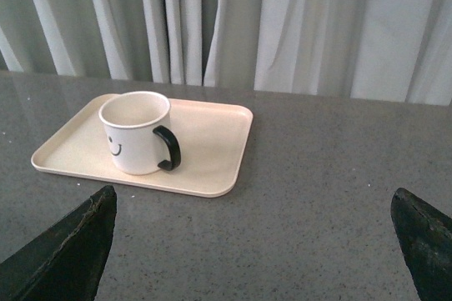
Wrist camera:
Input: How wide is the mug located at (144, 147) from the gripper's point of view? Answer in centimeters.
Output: Something like 8.3cm.
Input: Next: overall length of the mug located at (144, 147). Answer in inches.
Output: It's 4.8in long.
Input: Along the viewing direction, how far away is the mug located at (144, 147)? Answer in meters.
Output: Estimated at 0.431m.
